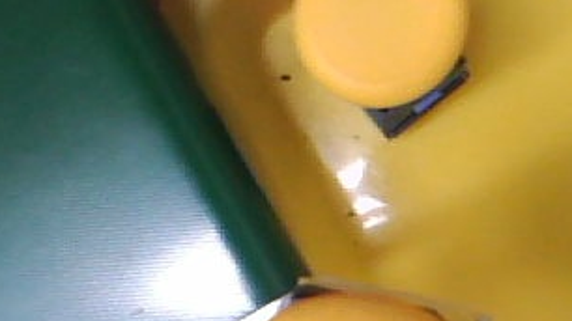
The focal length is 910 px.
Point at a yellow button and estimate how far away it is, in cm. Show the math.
Position in the image: (382, 2)
Edge pixels: (294, 19), (466, 19)
Size in the image = 466 - 294 = 172 px
Real size ≈ 3.8 cm
Depth = focal length × real size / size in the image = 910 × 3.8 / 172 = 20.1 cm
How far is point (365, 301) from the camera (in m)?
0.110
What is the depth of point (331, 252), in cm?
26.0
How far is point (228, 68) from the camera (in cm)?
25.2
